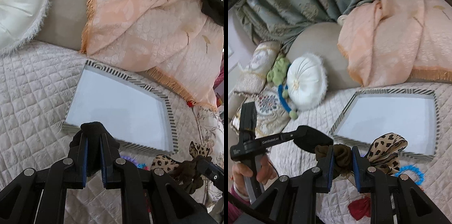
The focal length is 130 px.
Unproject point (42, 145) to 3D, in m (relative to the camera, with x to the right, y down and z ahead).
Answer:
(-0.134, 0.068, 0.214)

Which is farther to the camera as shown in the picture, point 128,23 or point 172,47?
point 172,47

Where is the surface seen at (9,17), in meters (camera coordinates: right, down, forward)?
(-0.278, -0.275, 0.186)

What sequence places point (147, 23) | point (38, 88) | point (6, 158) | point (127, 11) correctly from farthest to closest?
1. point (147, 23)
2. point (127, 11)
3. point (38, 88)
4. point (6, 158)

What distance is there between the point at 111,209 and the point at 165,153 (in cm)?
21.1

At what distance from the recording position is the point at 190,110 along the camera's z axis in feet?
2.060

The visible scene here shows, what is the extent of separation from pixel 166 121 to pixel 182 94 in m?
0.292

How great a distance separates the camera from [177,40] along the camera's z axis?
0.387m

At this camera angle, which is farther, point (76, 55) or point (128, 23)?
point (76, 55)

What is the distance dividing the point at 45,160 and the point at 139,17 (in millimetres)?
513

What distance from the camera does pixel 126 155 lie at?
28.9 cm

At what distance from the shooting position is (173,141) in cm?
35.6

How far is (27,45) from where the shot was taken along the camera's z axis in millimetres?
339

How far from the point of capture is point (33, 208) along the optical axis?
4.3cm

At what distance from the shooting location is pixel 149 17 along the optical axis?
1.172 feet

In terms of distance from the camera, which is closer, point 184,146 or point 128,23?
point 128,23

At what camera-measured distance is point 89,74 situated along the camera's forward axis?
0.375 m

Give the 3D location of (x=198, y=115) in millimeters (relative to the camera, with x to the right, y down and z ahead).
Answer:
(522, 23, 623)

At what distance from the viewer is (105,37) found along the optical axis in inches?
15.09

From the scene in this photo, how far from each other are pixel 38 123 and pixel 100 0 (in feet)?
1.437

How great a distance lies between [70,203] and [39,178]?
0.175 meters

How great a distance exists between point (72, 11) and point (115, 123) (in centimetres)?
42.2

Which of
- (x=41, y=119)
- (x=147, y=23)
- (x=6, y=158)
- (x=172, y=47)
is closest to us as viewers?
(x=6, y=158)
